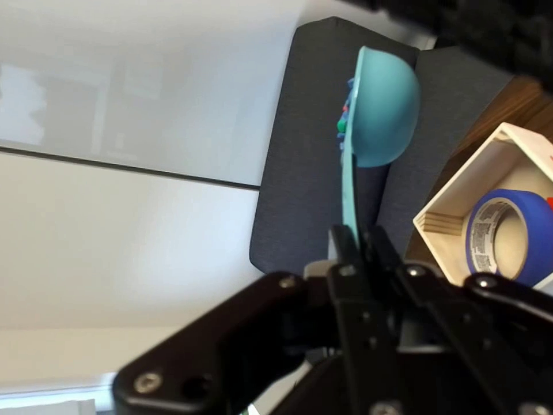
[request] 0.6 meters: is the point at column 38, row 361 farther than that from the camera? True or false?
[reply] True.
[request] Which of these two is further from the camera: the point at column 25, row 276, the point at column 227, row 177?
[reply] point at column 227, row 177
[request] Checking: how far is the point at column 161, row 113 from my camera right now (m)?
[reply] 1.43
[request] The point at column 443, row 138 — depth (m)?
[reply] 1.28
[request] Where along the depth axis is the point at column 87, row 269, counting from the camera (m)?
[reply] 1.43
[request] What depth would a depth sensor at the camera report for the point at column 246, row 277 (m)?
[reply] 1.72
